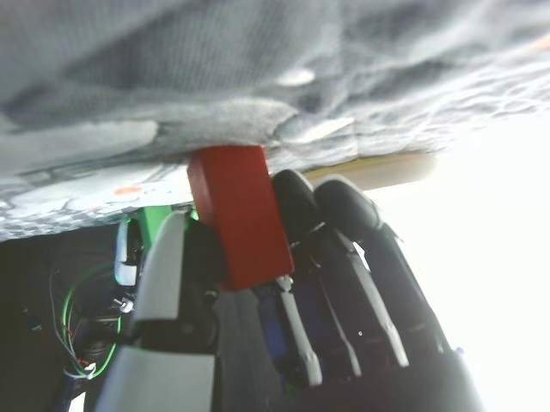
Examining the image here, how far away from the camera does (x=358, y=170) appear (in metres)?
0.207

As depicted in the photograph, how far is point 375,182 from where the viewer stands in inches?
8.00

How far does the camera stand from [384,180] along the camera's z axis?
203 millimetres

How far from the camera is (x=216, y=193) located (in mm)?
103

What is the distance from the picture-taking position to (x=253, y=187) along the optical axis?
0.349ft
